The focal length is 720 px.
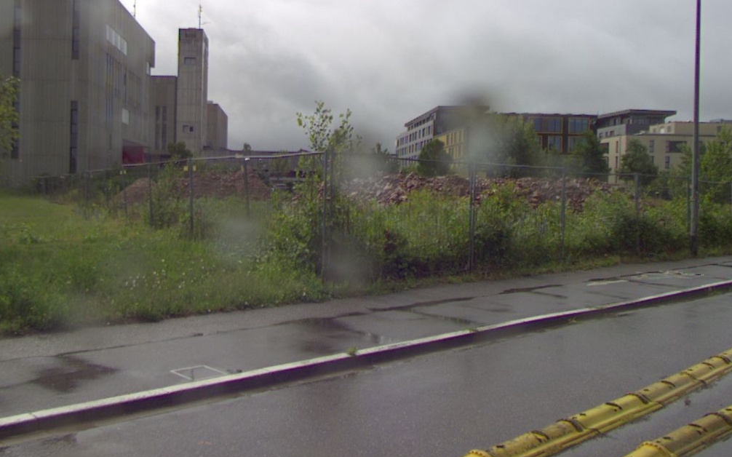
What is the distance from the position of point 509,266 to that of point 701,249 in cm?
860

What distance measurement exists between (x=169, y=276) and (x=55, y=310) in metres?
3.08

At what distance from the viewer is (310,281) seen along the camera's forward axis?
386 inches

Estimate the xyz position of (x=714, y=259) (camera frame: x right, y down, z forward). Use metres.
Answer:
(8.16, 0.68, 18.65)

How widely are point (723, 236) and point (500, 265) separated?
11.6 m

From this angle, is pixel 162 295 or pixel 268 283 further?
pixel 268 283

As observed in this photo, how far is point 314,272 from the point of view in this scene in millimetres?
10497

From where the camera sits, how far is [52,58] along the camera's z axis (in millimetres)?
72240

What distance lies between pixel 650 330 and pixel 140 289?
5956mm

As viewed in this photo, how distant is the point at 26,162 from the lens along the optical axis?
72.4 metres

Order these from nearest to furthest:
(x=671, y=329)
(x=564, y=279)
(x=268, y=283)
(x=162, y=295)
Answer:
1. (x=162, y=295)
2. (x=671, y=329)
3. (x=268, y=283)
4. (x=564, y=279)

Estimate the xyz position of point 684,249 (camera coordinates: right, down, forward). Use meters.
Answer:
(8.05, 0.48, 20.06)

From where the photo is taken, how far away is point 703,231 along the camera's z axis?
2143 centimetres

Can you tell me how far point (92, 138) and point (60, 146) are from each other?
3.84 meters

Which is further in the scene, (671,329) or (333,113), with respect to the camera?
(333,113)

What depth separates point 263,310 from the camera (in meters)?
8.61

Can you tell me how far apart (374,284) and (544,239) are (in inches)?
232

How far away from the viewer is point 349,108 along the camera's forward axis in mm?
11623

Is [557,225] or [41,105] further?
[41,105]

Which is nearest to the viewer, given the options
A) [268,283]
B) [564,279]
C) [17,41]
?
[268,283]

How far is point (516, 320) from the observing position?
8.84m

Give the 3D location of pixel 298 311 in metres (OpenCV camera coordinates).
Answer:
(-0.81, 0.94, 8.51)

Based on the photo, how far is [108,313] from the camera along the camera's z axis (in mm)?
7375
